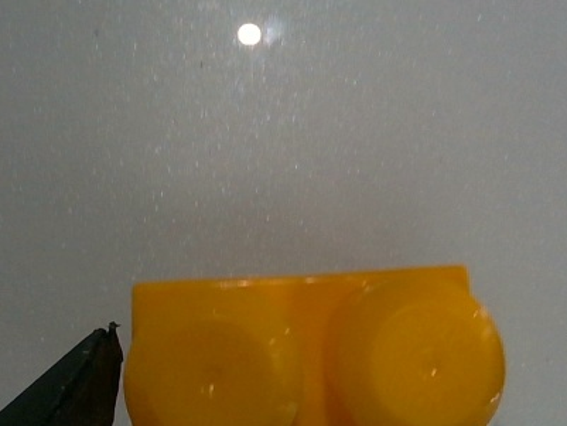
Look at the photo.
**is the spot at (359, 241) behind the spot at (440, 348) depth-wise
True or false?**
true

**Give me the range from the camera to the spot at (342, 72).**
15.4 cm or so.

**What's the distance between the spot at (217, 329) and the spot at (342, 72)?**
The distance is about 9.5 cm.

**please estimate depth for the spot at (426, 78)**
Estimated at 15.6 cm.

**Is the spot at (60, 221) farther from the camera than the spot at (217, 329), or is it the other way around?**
The spot at (60, 221) is the farther one.

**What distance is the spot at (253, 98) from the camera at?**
Roughly 15.1 cm from the viewpoint.

